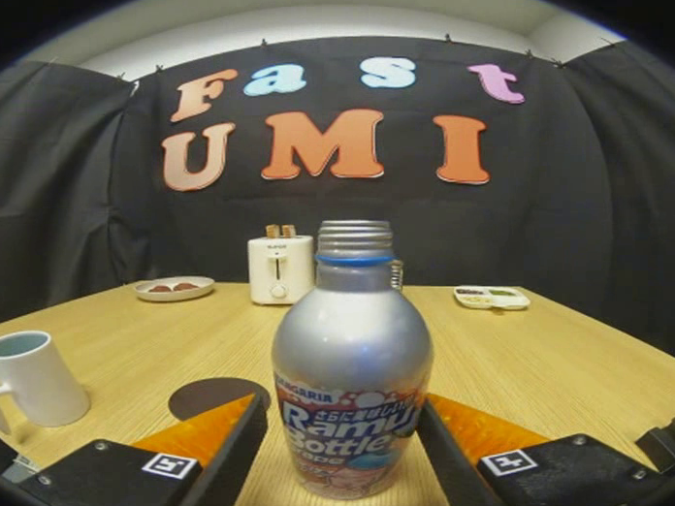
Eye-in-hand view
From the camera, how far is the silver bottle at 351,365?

The camera is 98 mm from the silver bottle at 351,365.

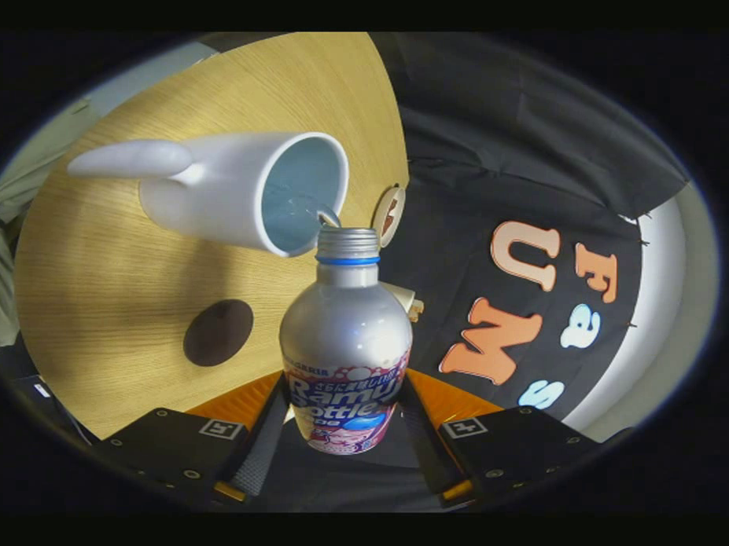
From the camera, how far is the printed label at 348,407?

The camera is 106 mm from the printed label at 348,407.

